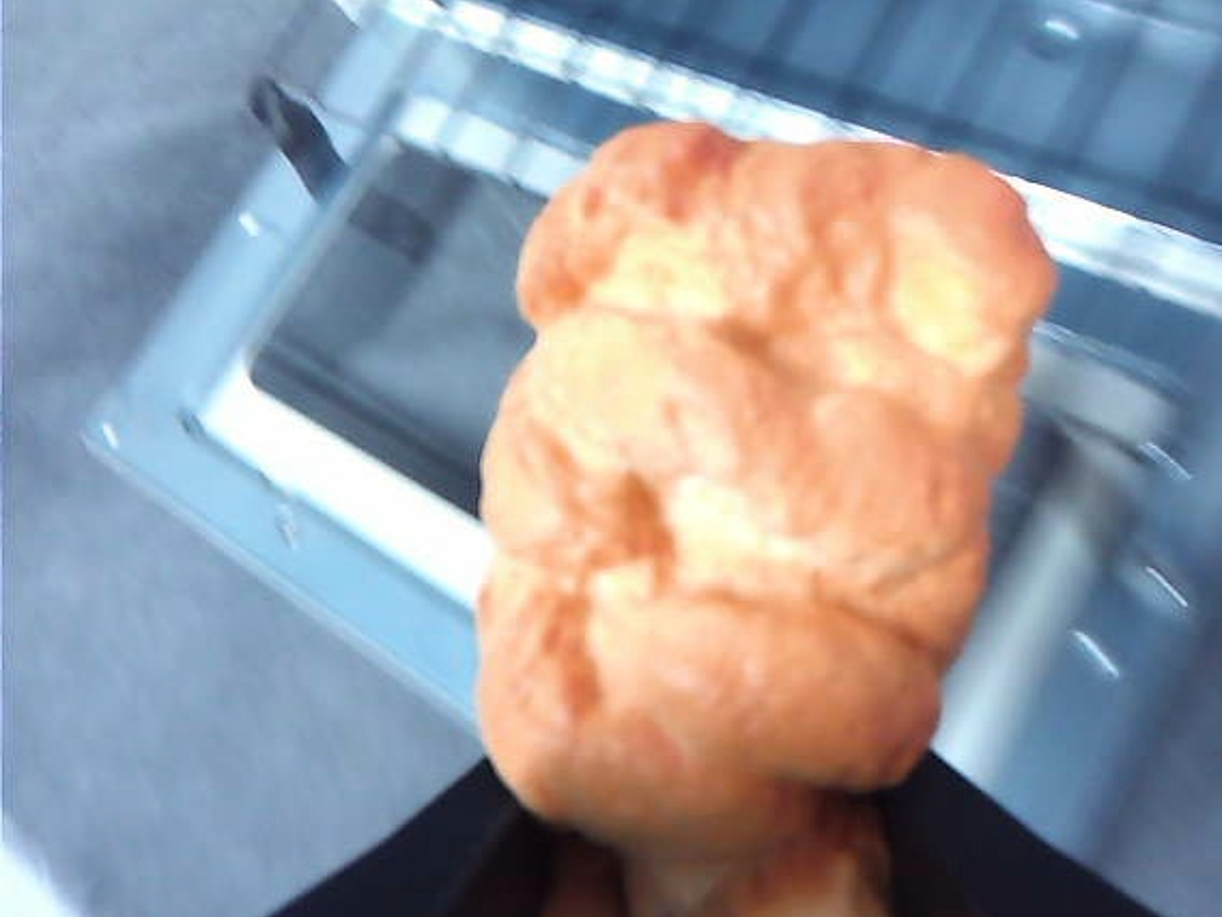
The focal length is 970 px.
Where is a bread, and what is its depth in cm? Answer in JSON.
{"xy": [743, 474], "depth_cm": 8.3}
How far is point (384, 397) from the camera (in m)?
0.323
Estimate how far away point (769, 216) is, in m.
0.090
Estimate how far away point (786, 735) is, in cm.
7.9
